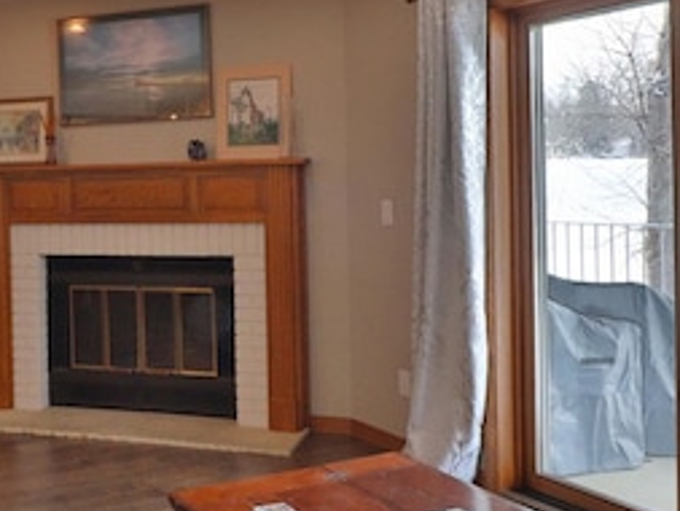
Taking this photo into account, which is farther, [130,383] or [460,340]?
[130,383]

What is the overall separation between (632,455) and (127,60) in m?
2.99

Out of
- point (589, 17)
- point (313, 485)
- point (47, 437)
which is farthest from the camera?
point (47, 437)

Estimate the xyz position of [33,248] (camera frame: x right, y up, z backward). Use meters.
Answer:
(-1.67, 0.04, -4.65)

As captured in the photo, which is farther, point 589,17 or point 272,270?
point 272,270

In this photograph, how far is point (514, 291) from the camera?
147 inches

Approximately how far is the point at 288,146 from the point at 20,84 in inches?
62.1

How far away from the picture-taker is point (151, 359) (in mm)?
4704

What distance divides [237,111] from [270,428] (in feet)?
5.22

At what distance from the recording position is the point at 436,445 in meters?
3.73

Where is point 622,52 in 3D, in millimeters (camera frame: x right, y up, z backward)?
(974, 725, -3306)

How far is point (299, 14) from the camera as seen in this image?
174 inches

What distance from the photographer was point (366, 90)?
168 inches

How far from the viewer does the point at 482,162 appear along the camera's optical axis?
3.55 metres

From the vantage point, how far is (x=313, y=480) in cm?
227

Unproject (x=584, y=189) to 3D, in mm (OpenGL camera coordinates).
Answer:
(888, 255, -3505)

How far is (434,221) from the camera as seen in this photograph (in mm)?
3650

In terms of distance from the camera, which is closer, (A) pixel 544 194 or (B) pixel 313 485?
(B) pixel 313 485

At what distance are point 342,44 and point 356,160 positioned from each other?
582 millimetres

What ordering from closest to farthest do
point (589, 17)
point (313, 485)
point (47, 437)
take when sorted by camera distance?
point (313, 485) < point (589, 17) < point (47, 437)

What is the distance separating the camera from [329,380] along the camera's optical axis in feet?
14.9

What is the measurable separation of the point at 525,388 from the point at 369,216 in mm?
1066

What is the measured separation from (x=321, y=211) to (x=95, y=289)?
131cm
